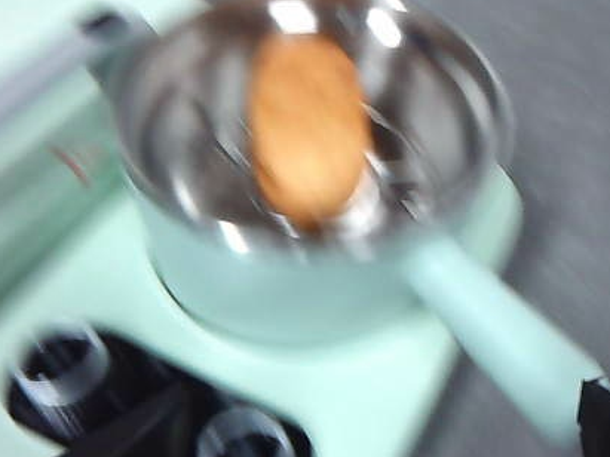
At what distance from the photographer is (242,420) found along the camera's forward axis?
262mm

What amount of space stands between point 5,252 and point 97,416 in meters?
0.081

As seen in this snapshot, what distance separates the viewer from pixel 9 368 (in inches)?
11.55

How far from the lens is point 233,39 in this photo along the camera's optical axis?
30.5 centimetres

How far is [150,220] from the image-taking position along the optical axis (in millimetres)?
263

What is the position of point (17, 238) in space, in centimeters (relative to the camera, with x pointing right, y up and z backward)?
(-12.2, -0.4, -30.4)

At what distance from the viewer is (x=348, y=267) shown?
0.240 metres

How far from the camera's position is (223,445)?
0.835 ft

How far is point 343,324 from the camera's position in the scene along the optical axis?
10.92 inches

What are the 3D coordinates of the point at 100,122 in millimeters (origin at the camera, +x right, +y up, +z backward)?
(-95, 50, -330)

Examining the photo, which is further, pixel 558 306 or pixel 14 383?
pixel 558 306

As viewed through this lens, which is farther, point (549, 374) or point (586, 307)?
point (586, 307)

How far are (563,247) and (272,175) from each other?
0.214m

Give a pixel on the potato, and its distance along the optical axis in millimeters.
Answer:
[310,129], 267 millimeters

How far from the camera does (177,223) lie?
246 millimetres

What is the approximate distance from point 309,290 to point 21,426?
5.04 inches

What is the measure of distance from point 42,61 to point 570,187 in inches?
12.44

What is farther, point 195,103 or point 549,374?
point 195,103
